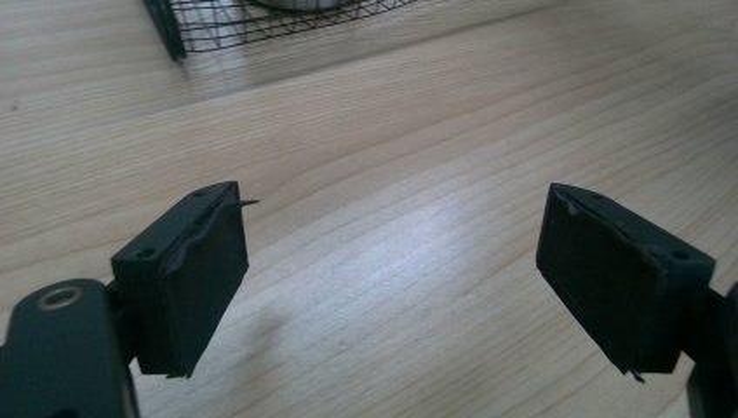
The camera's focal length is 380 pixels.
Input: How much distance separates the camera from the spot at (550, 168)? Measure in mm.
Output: 180 mm
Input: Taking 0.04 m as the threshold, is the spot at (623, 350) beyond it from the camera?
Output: Yes
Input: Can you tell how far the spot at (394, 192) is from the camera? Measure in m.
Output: 0.16 m
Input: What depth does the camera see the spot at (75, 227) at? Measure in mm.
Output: 136 mm
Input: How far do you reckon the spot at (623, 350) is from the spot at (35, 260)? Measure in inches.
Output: 7 in
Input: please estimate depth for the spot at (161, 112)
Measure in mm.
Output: 168 mm
